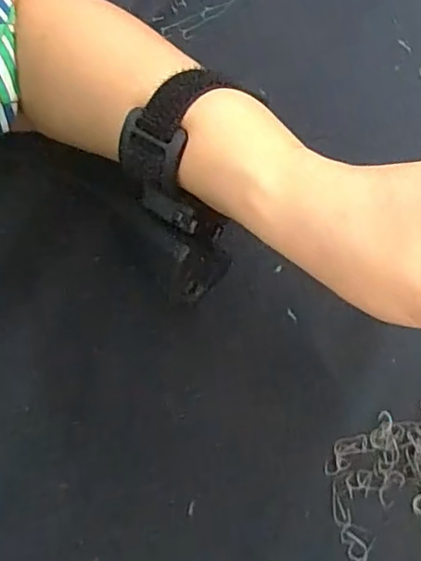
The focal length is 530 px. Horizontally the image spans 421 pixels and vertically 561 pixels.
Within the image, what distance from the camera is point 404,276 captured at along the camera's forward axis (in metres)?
0.163

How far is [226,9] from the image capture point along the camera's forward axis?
35.6 centimetres

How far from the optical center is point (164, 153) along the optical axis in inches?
8.83

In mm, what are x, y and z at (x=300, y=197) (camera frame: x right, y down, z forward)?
(32, -30, 180)

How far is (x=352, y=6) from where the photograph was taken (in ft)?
1.102

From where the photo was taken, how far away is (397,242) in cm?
16.3

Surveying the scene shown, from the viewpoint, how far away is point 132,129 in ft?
0.764

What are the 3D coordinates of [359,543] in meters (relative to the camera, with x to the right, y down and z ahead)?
(0.071, 0.114, 0.267)

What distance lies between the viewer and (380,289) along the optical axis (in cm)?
17.0

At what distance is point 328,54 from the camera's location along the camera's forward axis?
33.2 centimetres

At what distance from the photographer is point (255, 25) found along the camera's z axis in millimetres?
345
